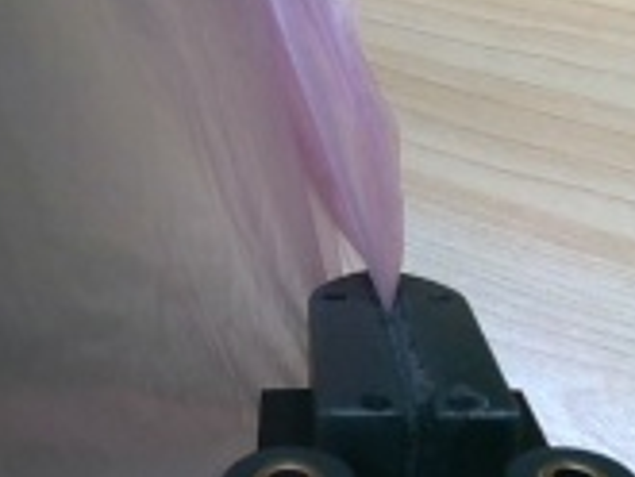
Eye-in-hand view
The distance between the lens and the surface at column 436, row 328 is 105mm.
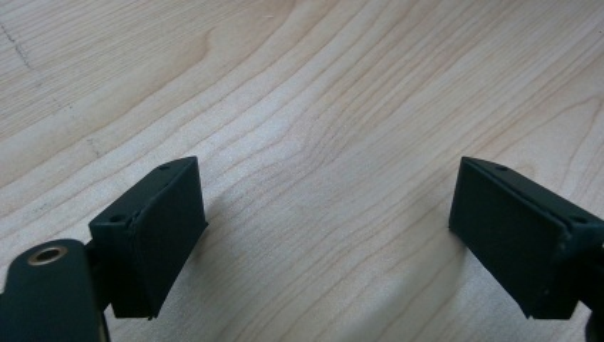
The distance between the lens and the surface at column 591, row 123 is 119mm.
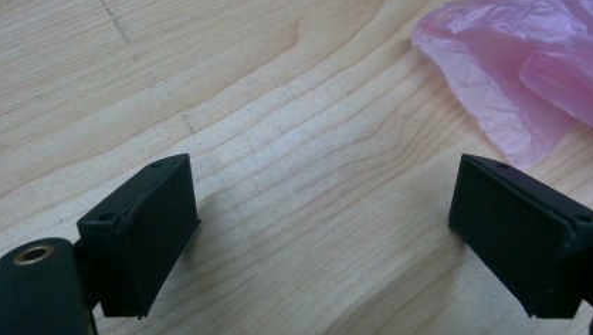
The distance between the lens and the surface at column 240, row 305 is 91mm.
